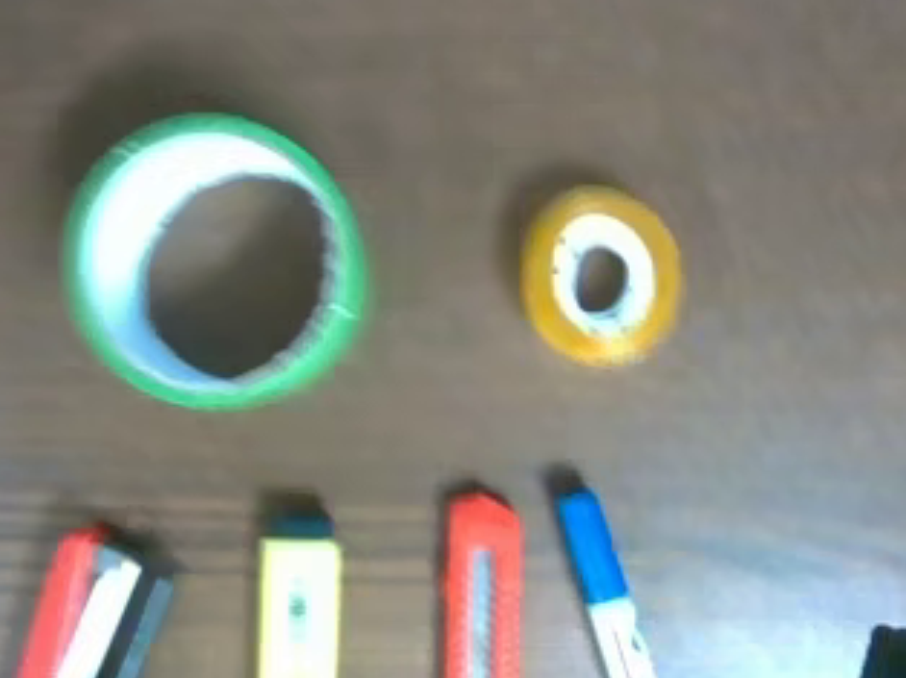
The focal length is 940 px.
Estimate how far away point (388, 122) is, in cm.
33.7
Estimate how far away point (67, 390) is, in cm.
33.8
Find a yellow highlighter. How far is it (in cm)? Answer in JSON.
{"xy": [301, 561], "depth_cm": 31.9}
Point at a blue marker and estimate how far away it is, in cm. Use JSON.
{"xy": [578, 506], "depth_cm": 32.1}
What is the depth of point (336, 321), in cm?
28.7
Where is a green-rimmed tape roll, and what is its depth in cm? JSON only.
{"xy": [191, 154], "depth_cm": 30.1}
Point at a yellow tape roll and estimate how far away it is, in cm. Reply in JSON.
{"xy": [595, 217], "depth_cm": 31.5}
